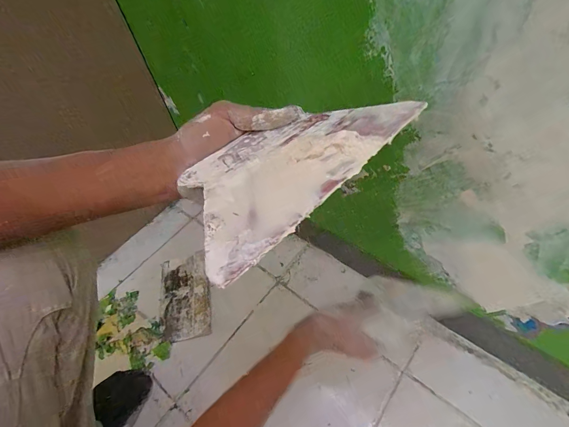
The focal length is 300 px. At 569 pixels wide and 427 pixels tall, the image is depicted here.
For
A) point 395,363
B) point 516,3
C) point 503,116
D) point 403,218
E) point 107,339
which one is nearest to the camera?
point 516,3

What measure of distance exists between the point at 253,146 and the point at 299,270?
1.481 ft

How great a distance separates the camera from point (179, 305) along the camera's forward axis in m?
0.651

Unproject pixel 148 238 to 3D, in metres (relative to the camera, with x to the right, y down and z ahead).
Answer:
(-0.349, 0.063, 0.758)

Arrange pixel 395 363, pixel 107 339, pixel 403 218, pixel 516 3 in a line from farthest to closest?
pixel 107 339
pixel 395 363
pixel 403 218
pixel 516 3

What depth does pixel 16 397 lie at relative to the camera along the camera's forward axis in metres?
0.313

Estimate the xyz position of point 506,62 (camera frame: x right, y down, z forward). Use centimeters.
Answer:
(17.9, -12.1, 23.7)

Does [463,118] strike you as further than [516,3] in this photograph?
Yes

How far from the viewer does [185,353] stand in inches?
23.40

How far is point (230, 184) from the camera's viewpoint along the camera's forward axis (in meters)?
0.229

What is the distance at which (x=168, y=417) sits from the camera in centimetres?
53.0

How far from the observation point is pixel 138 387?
0.557 meters

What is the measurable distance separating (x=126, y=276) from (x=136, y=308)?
92 millimetres

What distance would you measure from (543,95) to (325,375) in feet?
1.712

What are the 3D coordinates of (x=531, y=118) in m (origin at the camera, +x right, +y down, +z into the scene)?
(0.210, -0.081, 0.252)

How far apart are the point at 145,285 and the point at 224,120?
55.9 cm

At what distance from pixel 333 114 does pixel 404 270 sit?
0.358 m

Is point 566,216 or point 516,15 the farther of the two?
point 566,216

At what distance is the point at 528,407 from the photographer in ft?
1.604

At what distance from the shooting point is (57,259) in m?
0.342

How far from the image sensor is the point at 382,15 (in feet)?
0.895

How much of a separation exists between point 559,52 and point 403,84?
0.393 feet

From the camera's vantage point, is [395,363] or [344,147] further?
[395,363]
